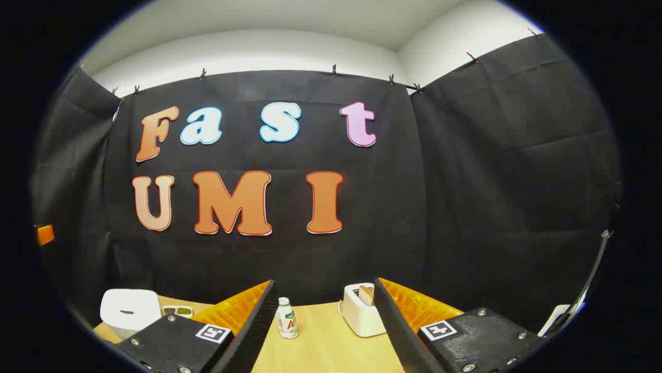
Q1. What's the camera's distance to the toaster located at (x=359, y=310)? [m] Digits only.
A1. 0.487

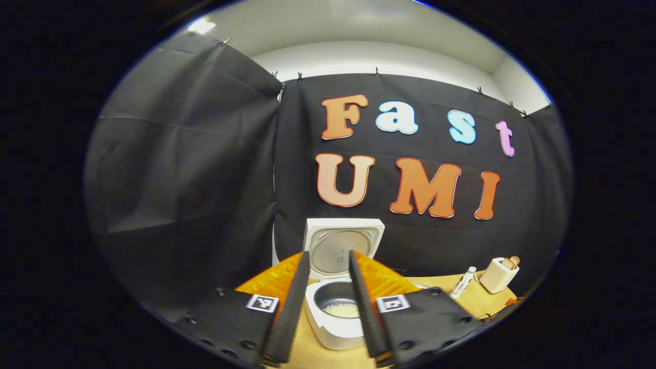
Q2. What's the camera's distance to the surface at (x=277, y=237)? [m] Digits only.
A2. 1.001

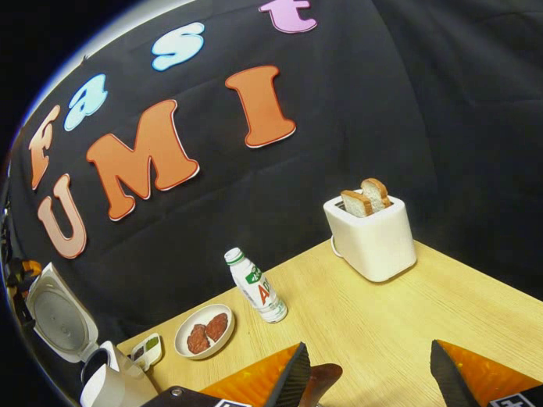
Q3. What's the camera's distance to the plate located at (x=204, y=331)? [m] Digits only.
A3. 0.569

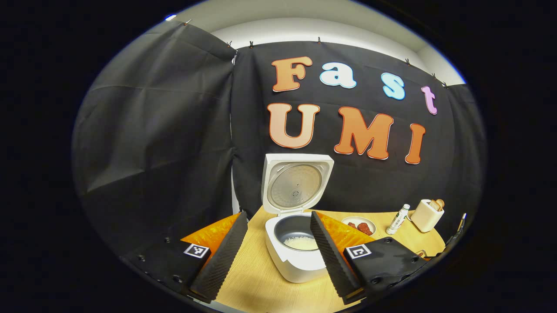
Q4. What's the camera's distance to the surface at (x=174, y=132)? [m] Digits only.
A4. 0.519

